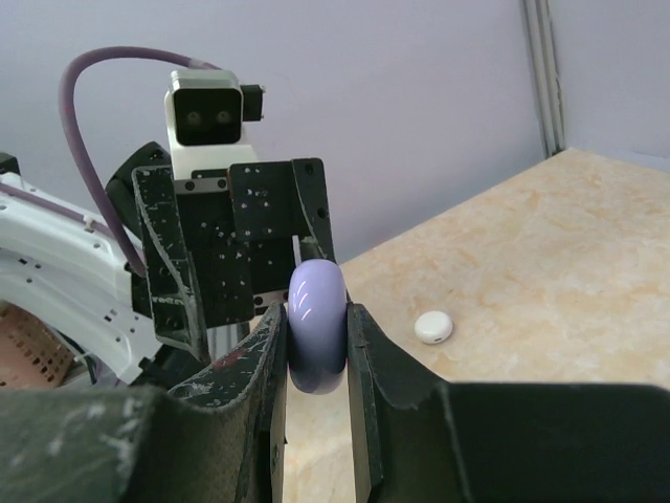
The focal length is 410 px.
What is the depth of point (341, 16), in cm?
66.6
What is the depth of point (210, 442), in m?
0.048
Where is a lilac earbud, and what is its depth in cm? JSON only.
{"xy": [317, 290], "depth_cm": 13.3}
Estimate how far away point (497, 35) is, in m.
0.738
